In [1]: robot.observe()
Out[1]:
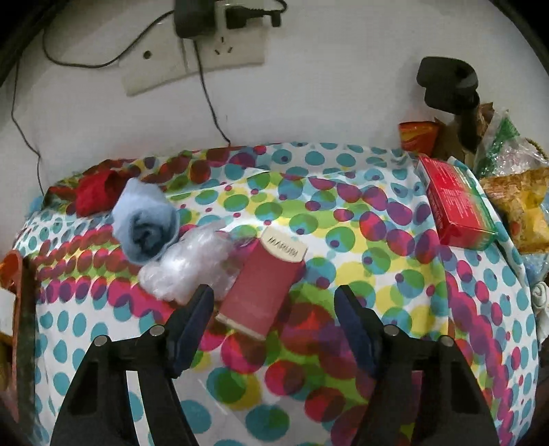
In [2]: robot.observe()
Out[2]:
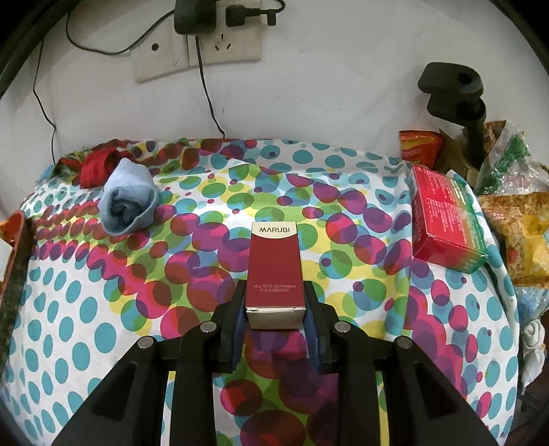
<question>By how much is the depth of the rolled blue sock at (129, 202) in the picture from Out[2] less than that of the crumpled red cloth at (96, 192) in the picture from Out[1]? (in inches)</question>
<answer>1.4 inches.</answer>
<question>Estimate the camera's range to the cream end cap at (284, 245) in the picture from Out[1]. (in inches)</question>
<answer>Approx. 4.9 inches.</answer>
